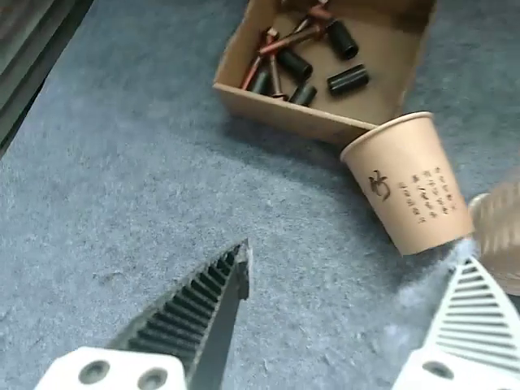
how long is the tan paper cup @ (398,162)
(Unit: m) Roughly is fine. Use a full sentence.

The real-world length of the tan paper cup @ (398,162) comes to approximately 0.09m.

